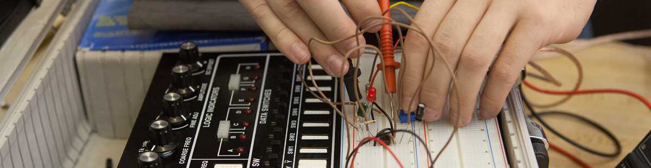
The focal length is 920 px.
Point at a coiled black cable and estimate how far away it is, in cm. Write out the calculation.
Position in the image: (569, 140)
Endpoints: (520, 95), (620, 151)
Apparent span = sqrt((620 - 520)**2 + (151 - 95)**2) = 115 px
Physical span ~ 7.0 cm
Depth = focal length * physical span / apparent span = 920 * 7.0 / 115 = 56.0 cm
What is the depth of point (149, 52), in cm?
53.6
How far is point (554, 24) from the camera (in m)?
0.44
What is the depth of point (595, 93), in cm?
60.2
